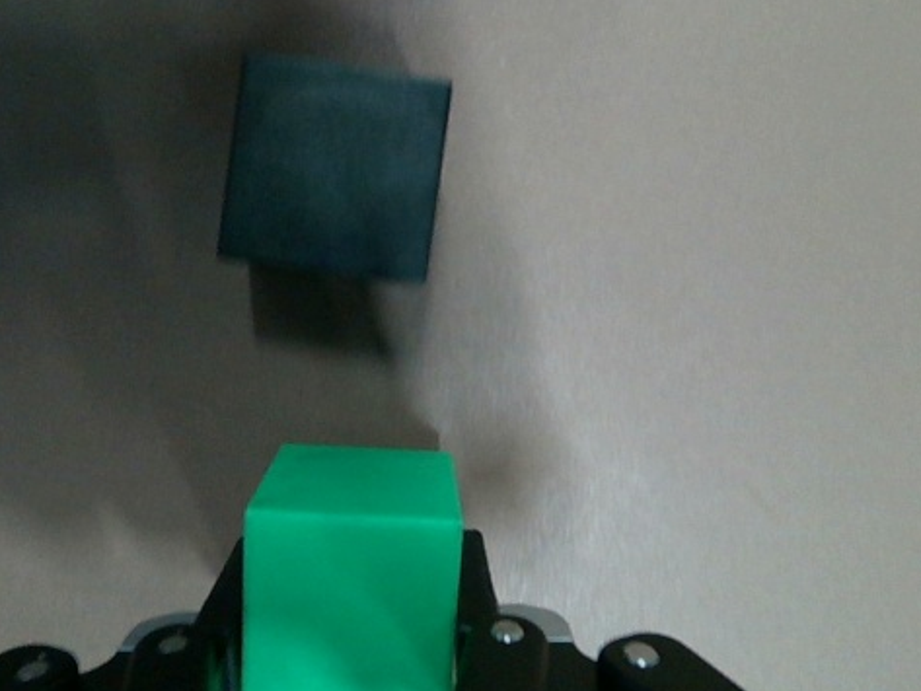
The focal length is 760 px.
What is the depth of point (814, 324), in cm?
16.6
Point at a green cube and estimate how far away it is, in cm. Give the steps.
Pixel: (353, 538)
Edges: (243, 576), (457, 585)
Size in pixels = sqrt((457 - 243)**2 + (585 - 576)**2) = 214 px
True size ~ 3.3 cm
Depth = focal length * true size / size in pixels = 760 * 3.3 / 214 = 11.7 cm
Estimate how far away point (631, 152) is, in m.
0.163
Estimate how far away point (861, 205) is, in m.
0.166
